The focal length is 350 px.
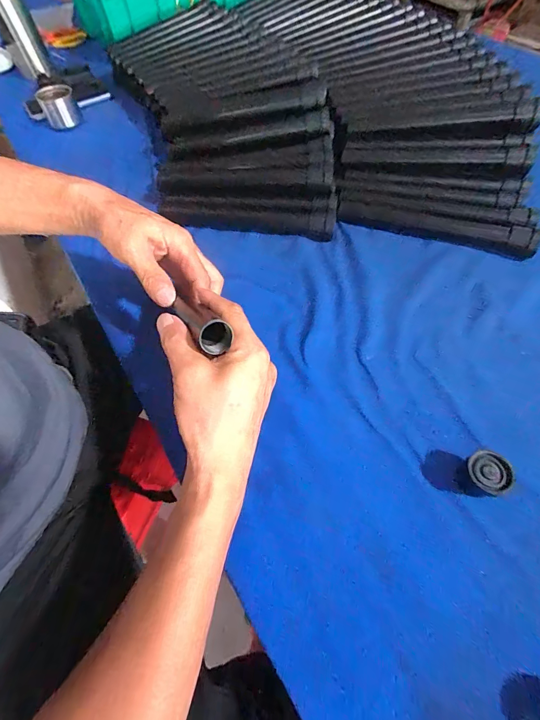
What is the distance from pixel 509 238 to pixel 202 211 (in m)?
0.401

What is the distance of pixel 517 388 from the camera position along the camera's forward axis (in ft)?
1.193

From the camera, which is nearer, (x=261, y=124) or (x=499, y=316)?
(x=499, y=316)

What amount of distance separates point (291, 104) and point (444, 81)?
0.758 feet

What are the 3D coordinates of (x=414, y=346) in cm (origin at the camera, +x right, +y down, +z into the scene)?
(15.8, -1.5, 38.0)

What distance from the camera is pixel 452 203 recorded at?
0.461m

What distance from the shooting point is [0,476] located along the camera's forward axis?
0.865 feet

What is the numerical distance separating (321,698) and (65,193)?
0.457 metres

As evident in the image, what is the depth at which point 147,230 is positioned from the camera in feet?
1.025

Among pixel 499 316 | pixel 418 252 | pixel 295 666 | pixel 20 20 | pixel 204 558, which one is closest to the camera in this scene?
pixel 204 558

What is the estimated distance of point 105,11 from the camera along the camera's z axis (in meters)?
0.679

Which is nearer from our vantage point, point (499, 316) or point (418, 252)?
point (499, 316)

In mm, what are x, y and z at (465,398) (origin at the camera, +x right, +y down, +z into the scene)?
(197, 39, 348)

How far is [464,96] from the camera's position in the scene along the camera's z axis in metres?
0.489

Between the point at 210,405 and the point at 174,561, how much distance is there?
3.77 inches

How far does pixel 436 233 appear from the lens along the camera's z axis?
45.2cm

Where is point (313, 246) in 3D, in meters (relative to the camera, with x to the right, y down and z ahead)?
(0.058, -0.152, 0.463)

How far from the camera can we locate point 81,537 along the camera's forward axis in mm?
367

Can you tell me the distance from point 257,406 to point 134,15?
3.014 feet

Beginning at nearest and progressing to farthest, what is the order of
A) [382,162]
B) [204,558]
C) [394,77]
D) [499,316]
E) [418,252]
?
[204,558], [499,316], [418,252], [382,162], [394,77]

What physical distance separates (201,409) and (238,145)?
45.3 cm

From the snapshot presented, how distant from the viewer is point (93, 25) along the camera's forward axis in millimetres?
846

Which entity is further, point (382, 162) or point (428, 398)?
point (382, 162)
